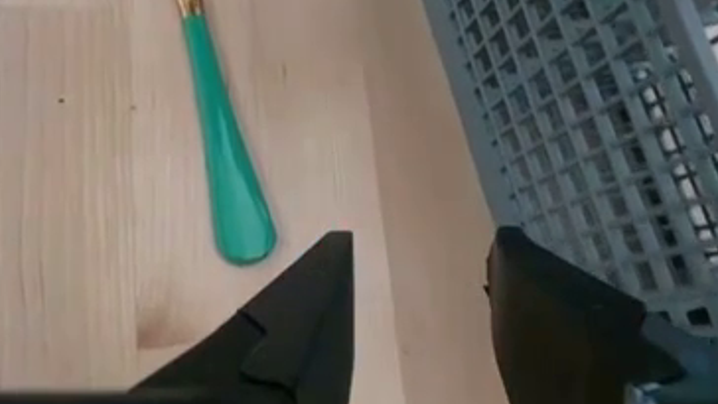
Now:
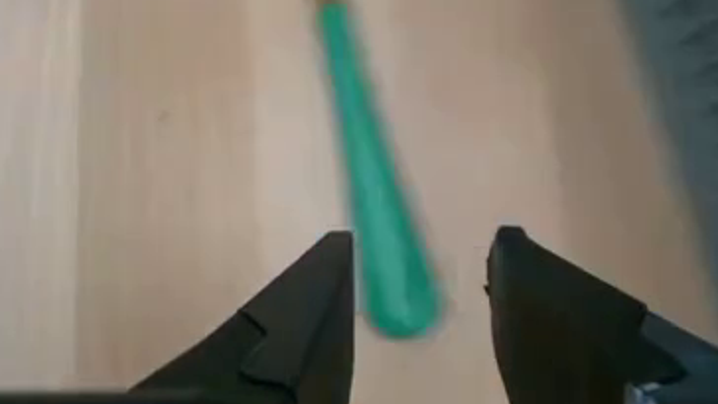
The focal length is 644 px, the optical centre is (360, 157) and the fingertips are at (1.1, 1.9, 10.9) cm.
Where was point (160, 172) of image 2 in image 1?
[58, 143]
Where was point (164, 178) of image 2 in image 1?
[61, 147]
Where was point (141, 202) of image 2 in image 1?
[42, 165]
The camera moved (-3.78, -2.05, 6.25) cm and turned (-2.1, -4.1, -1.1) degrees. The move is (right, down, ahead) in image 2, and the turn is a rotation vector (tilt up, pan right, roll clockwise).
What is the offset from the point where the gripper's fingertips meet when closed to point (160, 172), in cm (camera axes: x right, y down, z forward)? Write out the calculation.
In image 1: (58, 143)
Lens distortion: small
Without the rotation = (58, 143) rotated by (2.1, 4.1, 1.1) degrees = (113, 115)
Parallax in y = 115 − 172 = -57 px
Pixels from centre = 115 − 157 = -42 px
Depth = (focal length × move down − pixels from centre × move ahead) ÷ parallax = (644 × (-2.05) − (-42) × 6.25) ÷ (-57) = (-1320.2 − (-262.5)) ÷ (-57) = -1057.7 ÷ (-57) = 18.6 cm
Right of the camera = (x − centre x) × depth ÷ focal length = (160 − 360) × 18.6 ÷ 644 = -5.8 cm
Down from the camera = (y − centre y) × depth ÷ focal length = (172 − 157) × 18.6 ÷ 644 = 0.4 cm
Offset = (right, down, depth) − fingertips = (-5.8, 0.4, 18.6) − (1.1, 1.9, 10.9) = (-6.9, -1.5, 7.7) cm
Between the fingers? no
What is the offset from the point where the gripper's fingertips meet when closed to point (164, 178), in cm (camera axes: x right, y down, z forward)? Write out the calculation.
In image 1: (61, 147)
Lens distortion: small
Without the rotation = (61, 147) rotated by (2.1, 4.1, 1.1) degrees = (115, 119)
Parallax in y = 119 − 178 = -59 px
Pixels from centre = 119 − 157 = -38 px
Depth = (focal length × move down − pixels from centre × move ahead) ÷ parallax = (644 × (-2.05) − (-38) × 6.25) ÷ (-59) = (-1320.2 − (-237.5)) ÷ (-59) = -1082.7 ÷ (-59) = 18.4 cm
Right of the camera = (x − centre x) × depth ÷ focal length = (164 − 360) × 18.4 ÷ 644 = -5.6 cm
Down from the camera = (y − centre y) × depth ÷ focal length = (178 − 157) × 18.4 ÷ 644 = 0.6 cm
Offset = (right, down, depth) − fingertips = (-5.6, 0.6, 18.4) − (1.1, 1.9, 10.9) = (-6.7, -1.3, 7.5) cm
Between the fingers? no
